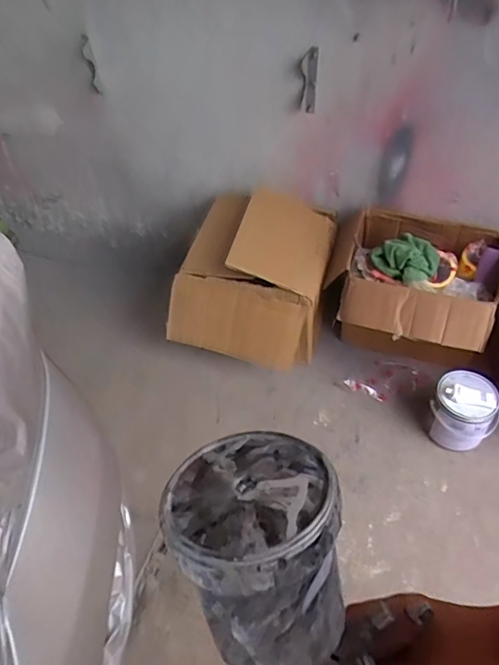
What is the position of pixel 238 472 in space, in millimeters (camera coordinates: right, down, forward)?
(-6, 80, 294)

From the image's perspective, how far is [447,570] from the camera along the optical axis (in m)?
1.307

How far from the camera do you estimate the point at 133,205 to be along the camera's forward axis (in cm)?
199.3

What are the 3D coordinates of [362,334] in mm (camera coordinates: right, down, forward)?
(335, 7, 1545)

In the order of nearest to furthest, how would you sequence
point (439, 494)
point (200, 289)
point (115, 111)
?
1. point (439, 494)
2. point (200, 289)
3. point (115, 111)

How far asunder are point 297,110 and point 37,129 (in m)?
1.009

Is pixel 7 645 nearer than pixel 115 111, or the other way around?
pixel 7 645

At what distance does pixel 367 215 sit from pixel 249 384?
669mm

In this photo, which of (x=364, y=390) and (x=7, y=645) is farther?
(x=364, y=390)

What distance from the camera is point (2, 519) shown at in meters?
0.517

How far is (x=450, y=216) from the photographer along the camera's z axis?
169.0cm

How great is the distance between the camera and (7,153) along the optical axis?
204.5 centimetres

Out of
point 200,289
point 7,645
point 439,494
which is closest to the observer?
point 7,645

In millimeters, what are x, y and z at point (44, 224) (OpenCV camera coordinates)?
(-890, -469, 2261)

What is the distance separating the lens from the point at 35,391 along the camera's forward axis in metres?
0.608

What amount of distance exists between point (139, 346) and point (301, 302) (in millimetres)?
577

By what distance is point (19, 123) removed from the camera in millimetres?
1932

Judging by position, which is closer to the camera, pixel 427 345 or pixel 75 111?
pixel 427 345

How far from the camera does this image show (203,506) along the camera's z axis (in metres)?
0.278

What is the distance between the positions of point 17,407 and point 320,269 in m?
1.143

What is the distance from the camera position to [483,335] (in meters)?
1.370

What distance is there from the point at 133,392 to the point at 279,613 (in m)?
1.491

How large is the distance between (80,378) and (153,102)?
933 mm
